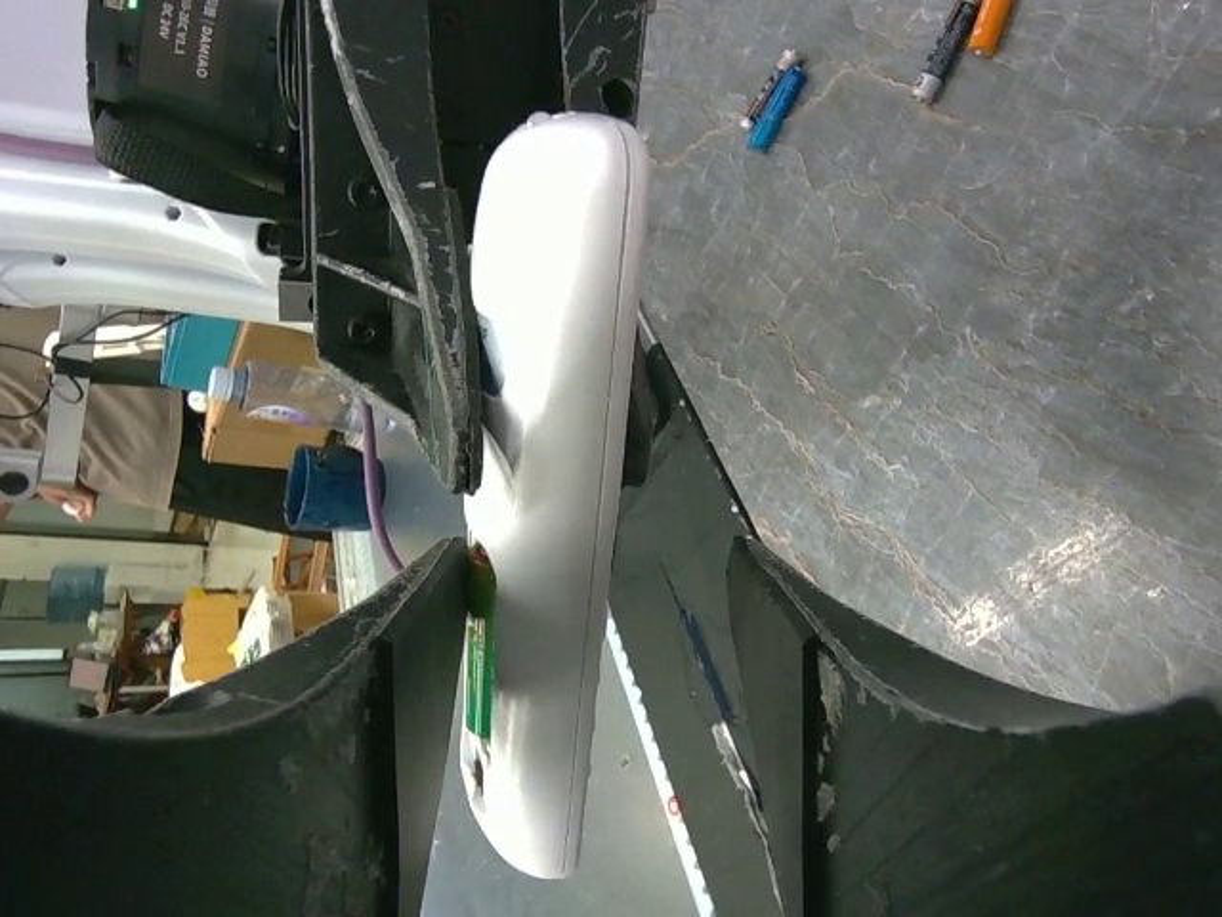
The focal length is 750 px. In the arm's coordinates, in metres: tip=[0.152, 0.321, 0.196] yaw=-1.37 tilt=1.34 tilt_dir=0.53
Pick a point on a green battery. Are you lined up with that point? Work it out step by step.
Green battery: at (482, 644)
Where the gripper would land if lowered straight down: (1032, 599)
Offset right in the picture ≈ -0.005 m
Offset up in the picture ≈ -0.018 m
Picture right, in the arm's axes = (cos(yaw), sin(yaw)) = (cos(-1.37), sin(-1.37)) = (0.199, -0.980)
Picture up, in the arm's axes = (-sin(yaw), cos(yaw)) = (0.980, 0.199)
Move = offset right * picture right + offset up * picture up = -0.005 * (0.199, -0.980) + (-0.018) * (0.980, 0.199) = (-0.019, 0.001) m
Target = tip + move = (0.152, 0.321) + (-0.019, 0.001) = (0.133, 0.322) m
Length of the move = sqrt((-0.019)^2 + 0.001^2) = 0.019 m
Lined up (within 0.02 m)? 0.019 < 0.02, so yes
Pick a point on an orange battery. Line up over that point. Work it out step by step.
Orange battery: at (982, 37)
Where the gripper would land if lowered straight down: (1032, 599)
Offset right in the picture ≈ 0.023 m (as if seen from straight overhead; perspective puts the point's pixel left of the landing spot)
Offset up in the picture ≈ 0.216 m
Picture right, in the arm's axes = (cos(yaw), sin(yaw)) = (cos(-1.37), sin(-1.37)) = (0.199, -0.980)
Picture up, in the arm's axes = (-sin(yaw), cos(yaw)) = (0.980, 0.199)
Move = offset right * picture right + offset up * picture up = 0.023 * (0.199, -0.980) + 0.216 * (0.980, 0.199) = (0.216, 0.020) m
Target = tip + move = (0.152, 0.321) + (0.216, 0.020) = (0.368, 0.341) m
Length of the move = sqrt(0.216^2 + 0.020^2) = 0.217 m
Lined up before moving (within 0.02 m)? 0.217 >= 0.02, so no
